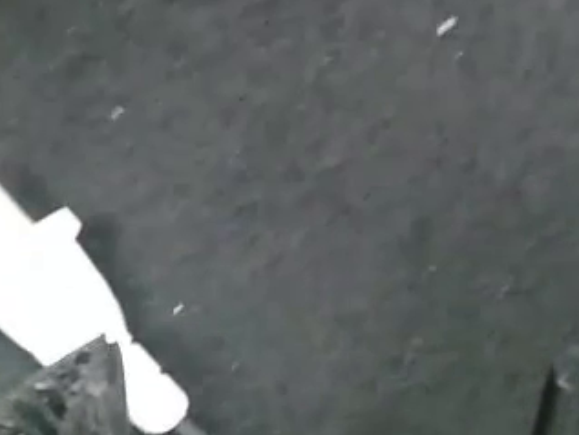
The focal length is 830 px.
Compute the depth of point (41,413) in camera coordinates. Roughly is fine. ~10cm.
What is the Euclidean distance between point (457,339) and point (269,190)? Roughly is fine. ~5cm.
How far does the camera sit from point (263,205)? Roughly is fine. ~14cm.
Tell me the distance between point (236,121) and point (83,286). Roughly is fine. ~4cm.
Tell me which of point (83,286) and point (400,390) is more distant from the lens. Point (400,390).
